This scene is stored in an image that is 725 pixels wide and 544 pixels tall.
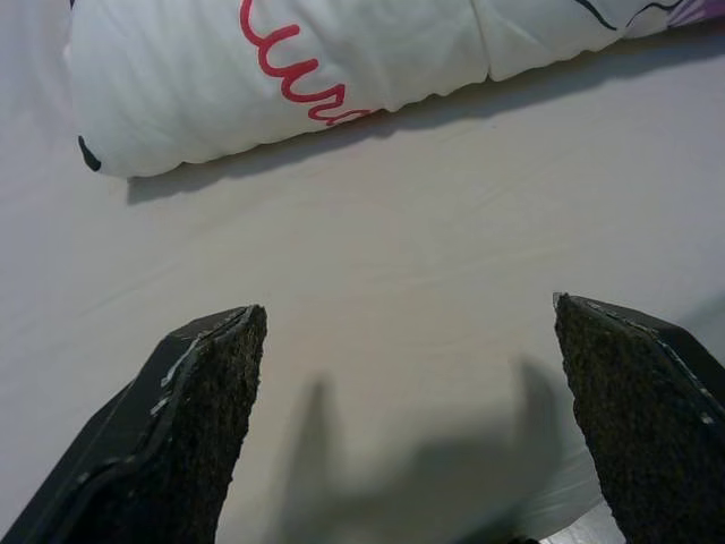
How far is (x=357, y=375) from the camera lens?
17.1 cm

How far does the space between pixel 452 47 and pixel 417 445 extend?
0.151 m

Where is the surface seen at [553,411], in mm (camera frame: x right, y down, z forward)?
(63, 47, 154)

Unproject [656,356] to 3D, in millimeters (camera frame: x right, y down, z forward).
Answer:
(45, 13, 70)

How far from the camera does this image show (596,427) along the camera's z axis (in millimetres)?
87

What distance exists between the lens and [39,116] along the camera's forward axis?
0.322 meters

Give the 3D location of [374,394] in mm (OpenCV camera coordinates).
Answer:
(3, 45, 167)

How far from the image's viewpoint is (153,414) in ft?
0.203

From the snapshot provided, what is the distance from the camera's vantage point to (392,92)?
198 mm

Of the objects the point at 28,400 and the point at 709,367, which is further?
the point at 28,400

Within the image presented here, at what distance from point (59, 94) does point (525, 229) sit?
13.45 inches

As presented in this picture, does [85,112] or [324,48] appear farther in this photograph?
[85,112]

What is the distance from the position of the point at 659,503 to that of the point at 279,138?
0.200 meters

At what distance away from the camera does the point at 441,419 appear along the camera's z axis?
6.28 inches

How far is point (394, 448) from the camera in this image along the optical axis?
0.160m

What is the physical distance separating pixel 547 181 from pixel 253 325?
0.136 m

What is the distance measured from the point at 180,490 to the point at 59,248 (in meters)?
0.231

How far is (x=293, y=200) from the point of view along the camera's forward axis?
0.701 feet

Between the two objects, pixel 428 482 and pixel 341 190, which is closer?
pixel 428 482

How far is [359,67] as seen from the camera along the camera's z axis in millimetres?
186

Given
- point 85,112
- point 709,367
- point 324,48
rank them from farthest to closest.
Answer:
1. point 85,112
2. point 324,48
3. point 709,367

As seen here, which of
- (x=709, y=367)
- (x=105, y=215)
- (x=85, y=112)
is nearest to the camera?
(x=709, y=367)

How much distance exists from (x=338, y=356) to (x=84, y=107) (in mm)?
161
